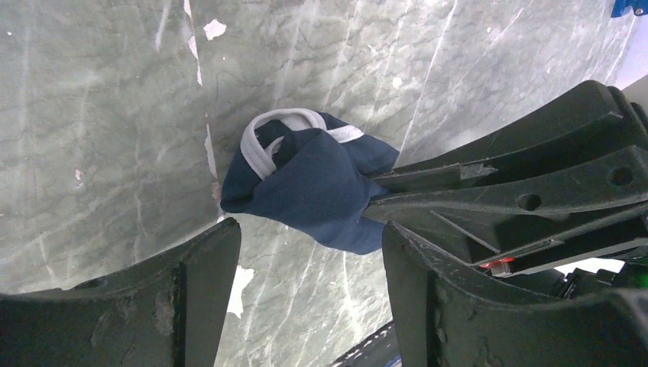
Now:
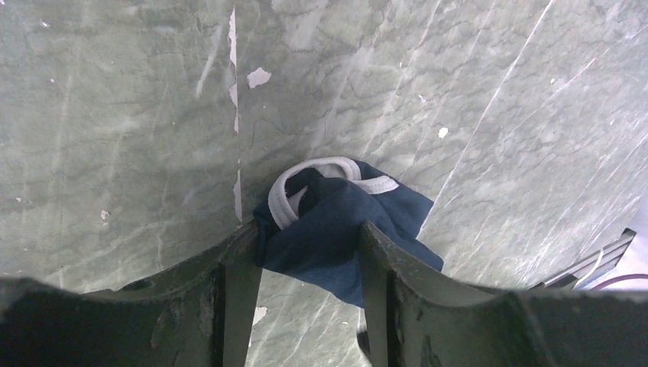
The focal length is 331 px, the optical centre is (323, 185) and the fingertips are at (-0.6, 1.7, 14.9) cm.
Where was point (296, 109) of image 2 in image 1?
[254, 61]
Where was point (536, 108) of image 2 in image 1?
[478, 57]
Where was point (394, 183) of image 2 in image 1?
[359, 131]
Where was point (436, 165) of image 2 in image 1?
[395, 115]
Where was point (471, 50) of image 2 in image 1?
[409, 0]
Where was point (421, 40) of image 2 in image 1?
out of view
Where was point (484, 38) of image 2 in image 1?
out of view
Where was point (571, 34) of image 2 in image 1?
out of view
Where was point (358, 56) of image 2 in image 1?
[306, 7]
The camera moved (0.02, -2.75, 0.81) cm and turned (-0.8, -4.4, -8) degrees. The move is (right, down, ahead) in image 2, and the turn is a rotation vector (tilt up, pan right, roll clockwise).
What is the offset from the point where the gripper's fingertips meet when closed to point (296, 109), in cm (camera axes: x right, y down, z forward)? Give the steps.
In image 1: (254, 61)
Lens distortion: small
Corrected for the turn = (254, 61) rotated by (0.8, 4.4, 8) degrees = (298, 50)
Shift in y = 50 - 109 = -59 px
Pixels from centre = 50 - 185 = -135 px
Depth = (focal length × move down - pixels from centre × move ahead) / shift = (331 × (-2.75) - (-135) × 0.81) / (-59) = (-910.25 - (-109.35)) / (-59) = -800.9 / (-59) = 13.6 cm
Right of the camera = (x - centre x) × depth / focal length = (296 - 323) × 13.6 / 331 = -1.1 cm
Down from the camera = (y - centre y) × depth / focal length = (109 - 185) × 13.6 / 331 = -3.1 cm
From the fingertips = (right, down, depth) - fingertips = (-1.1, -3.1, 13.6) - (-0.6, 1.7, 14.9) = (-0.5, -4.8, -1.3) cm
If I closed now, would that point be between the fingertips? no
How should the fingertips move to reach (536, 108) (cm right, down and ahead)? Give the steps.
In image 1: (478, 57)
Lens distortion: small
Corrected for the turn = (478, 57) rotated by (0.8, 4.4, 8) degrees = (529, 72)
Shift in y = 72 - 108 = -36 px
Pixels from centre = 72 - 185 = -113 px
Depth = (focal length × move down - pixels from centre × move ahead) / shift = (331 × (-2.75) - (-113) × 0.81) / (-36) = (-910.25 - (-91.53)) / (-36) = -818.72 / (-36) = 22.7 cm
Right of the camera ≈ 14.8 cm
Down from the camera ≈ -5.4 cm
From the fingertips = (right, down, depth) - fingertips = (14.8, -5.4, 22.7) - (-0.6, 1.7, 14.9) = (15.4, -7.1, 7.8) cm
If I closed now, would that point be between the fingertips? no
